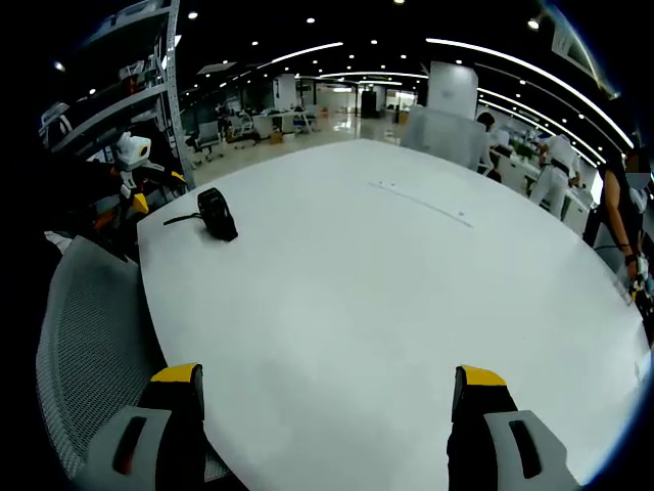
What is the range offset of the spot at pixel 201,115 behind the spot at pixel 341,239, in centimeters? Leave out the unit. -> 319.0
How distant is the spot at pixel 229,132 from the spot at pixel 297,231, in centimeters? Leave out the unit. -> 501.1
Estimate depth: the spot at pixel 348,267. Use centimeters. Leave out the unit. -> 31.6
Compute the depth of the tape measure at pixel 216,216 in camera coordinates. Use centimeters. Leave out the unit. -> 35.2
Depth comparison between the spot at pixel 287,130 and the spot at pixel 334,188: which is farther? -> spot at pixel 287,130
